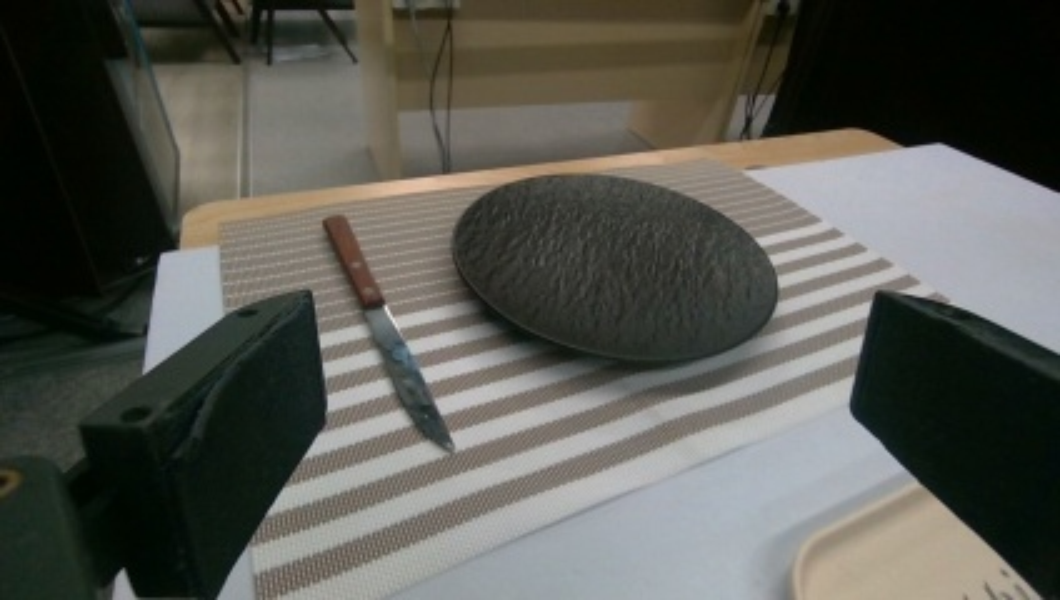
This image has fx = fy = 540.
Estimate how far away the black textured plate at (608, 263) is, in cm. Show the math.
True span: about 20.2 cm
Edges: (455, 227), (773, 306)
Span in the image = sqrt((773 - 455)^2 + (306 - 227)^2) = 328 px
Distance = focal length * true span / span in the image = 540 * 20.2 / 328 = 33.3 cm
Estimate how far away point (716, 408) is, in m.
0.283
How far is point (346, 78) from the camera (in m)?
2.547
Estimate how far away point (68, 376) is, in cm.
108.9
